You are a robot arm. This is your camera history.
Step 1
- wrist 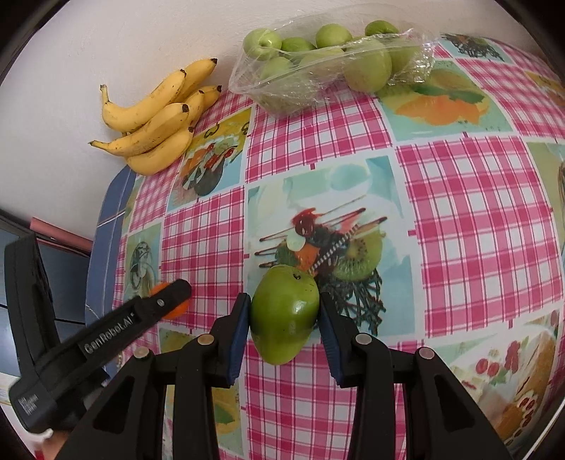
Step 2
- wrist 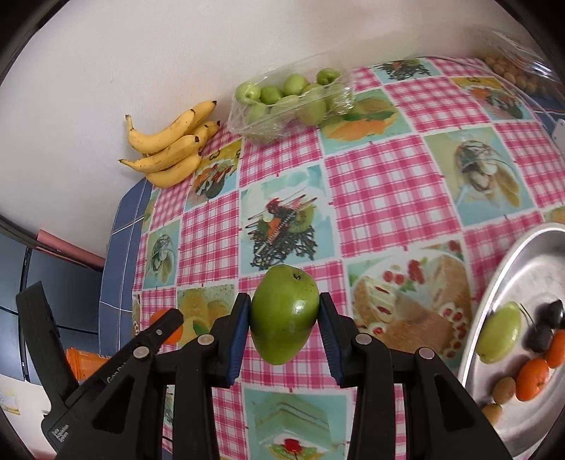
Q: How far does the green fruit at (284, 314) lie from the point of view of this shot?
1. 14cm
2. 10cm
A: 2
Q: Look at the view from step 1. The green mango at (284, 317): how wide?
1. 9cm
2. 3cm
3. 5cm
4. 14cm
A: 2
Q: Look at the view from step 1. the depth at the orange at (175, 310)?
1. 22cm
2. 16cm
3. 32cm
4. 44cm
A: 2
